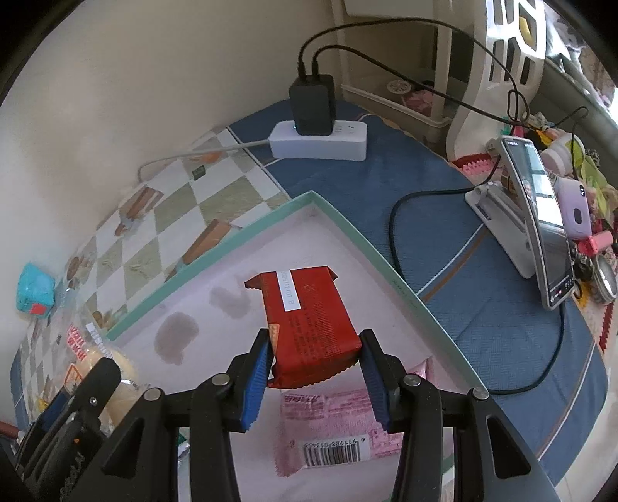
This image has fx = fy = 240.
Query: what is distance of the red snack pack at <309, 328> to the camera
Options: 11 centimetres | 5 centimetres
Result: 11 centimetres
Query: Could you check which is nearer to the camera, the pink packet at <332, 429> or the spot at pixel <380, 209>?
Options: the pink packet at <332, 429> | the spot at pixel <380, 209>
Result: the pink packet at <332, 429>
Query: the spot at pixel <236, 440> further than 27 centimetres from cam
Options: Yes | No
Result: No
